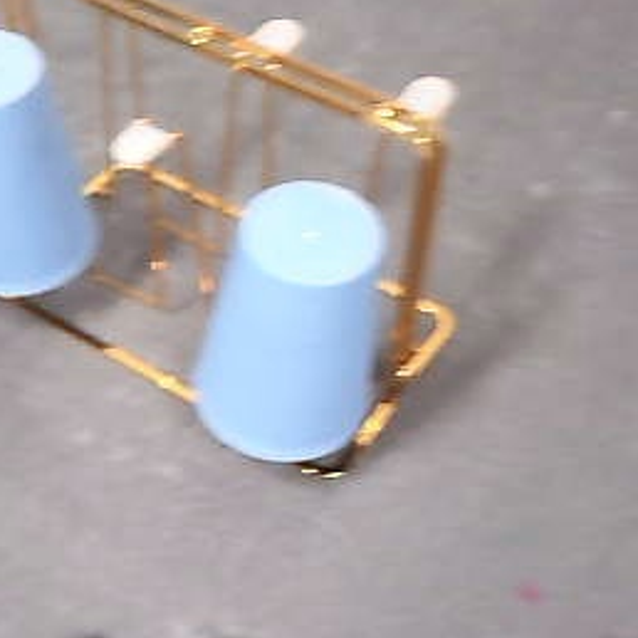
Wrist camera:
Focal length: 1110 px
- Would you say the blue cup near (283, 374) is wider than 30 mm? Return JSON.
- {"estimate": true}
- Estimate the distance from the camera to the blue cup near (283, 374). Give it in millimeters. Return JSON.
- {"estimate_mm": 466}
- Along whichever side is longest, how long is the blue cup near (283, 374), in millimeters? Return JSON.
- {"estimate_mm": 127}
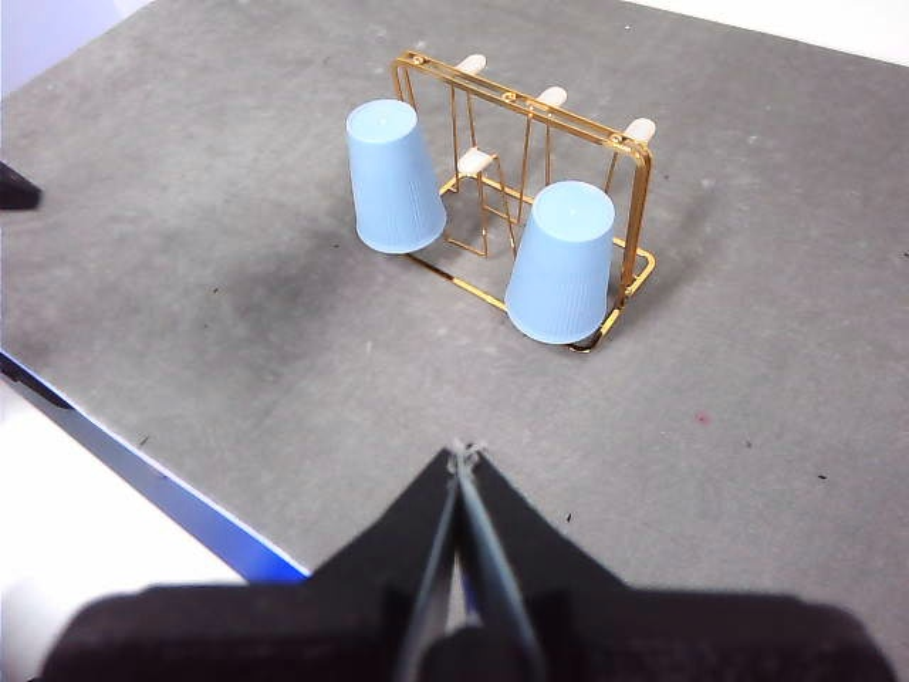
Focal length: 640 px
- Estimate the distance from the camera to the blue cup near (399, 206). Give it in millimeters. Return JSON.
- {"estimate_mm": 515}
